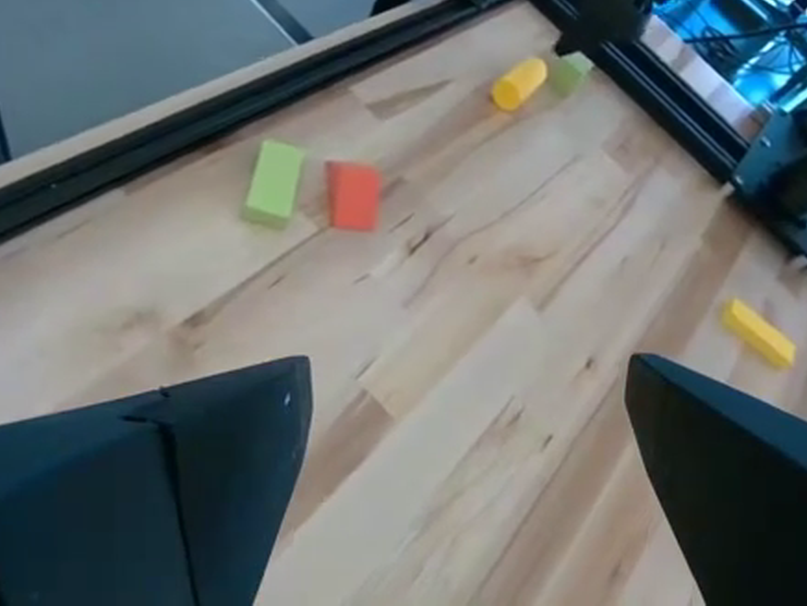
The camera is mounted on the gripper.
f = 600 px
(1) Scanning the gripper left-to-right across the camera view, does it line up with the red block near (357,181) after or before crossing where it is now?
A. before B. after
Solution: A.
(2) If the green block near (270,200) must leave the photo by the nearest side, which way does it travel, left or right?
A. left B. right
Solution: A.
